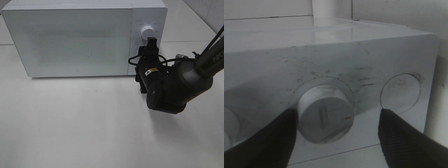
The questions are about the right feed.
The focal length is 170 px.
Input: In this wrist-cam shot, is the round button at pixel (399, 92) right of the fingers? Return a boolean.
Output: True
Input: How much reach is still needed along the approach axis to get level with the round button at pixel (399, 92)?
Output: Approximately 2.2 centimeters.
